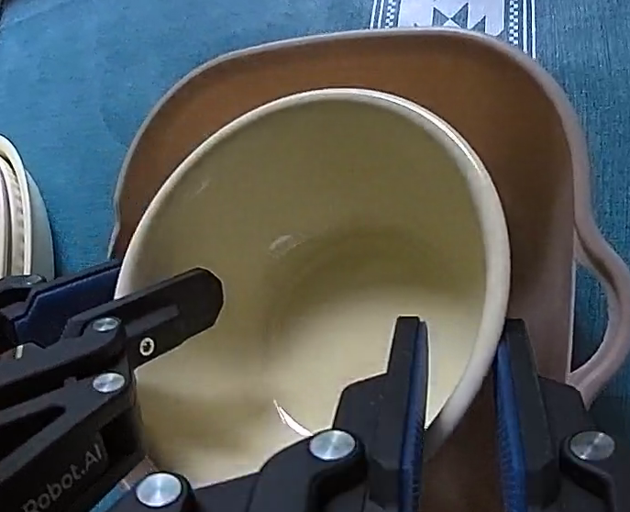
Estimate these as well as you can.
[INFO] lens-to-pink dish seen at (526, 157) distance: 123 mm
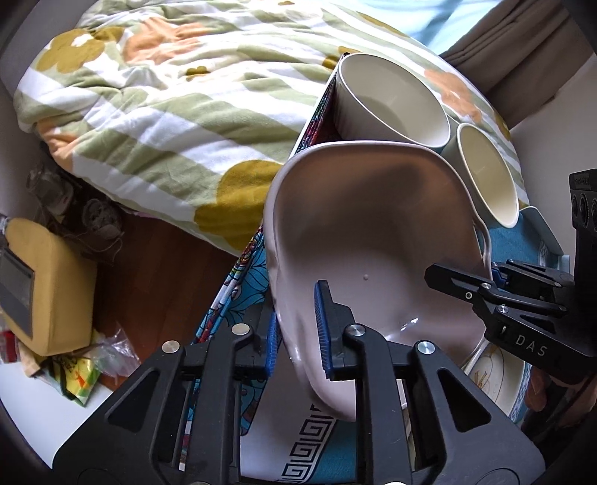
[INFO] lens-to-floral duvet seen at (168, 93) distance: 362 mm
